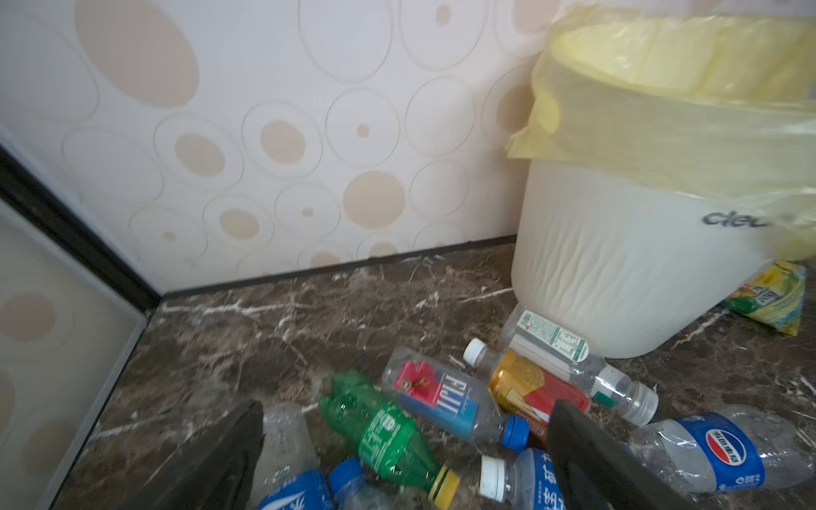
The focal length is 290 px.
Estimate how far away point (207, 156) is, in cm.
39.2
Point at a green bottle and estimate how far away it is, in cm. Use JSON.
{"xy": [361, 413], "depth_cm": 29.9}
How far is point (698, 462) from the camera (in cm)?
25.5
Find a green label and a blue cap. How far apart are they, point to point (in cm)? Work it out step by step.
Green label: pixel (381, 449), depth ≈ 27.6 cm
Blue cap: pixel (517, 432), depth ≈ 28.8 cm
Offset in the image plane ≈ 13.7 cm
Depth offset = 28.8 - 27.6 = 1.2 cm
Distance = √(offset in the image plane² + depth offset²) = √(13.7² + 1.2²) = 13.8 cm
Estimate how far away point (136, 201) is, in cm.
41.6
